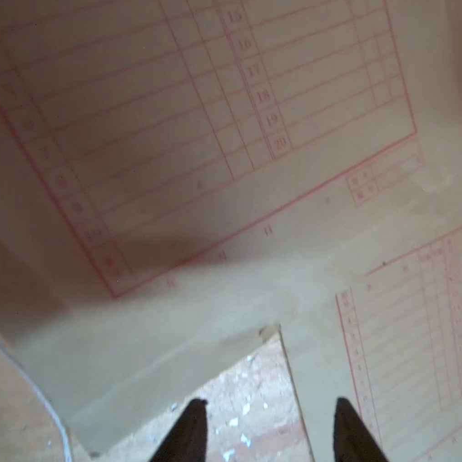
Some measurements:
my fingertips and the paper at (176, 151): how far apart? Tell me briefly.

My estimate: 0.096m.

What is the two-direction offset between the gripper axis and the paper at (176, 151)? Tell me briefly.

It's 0.037m left and 0.062m up.

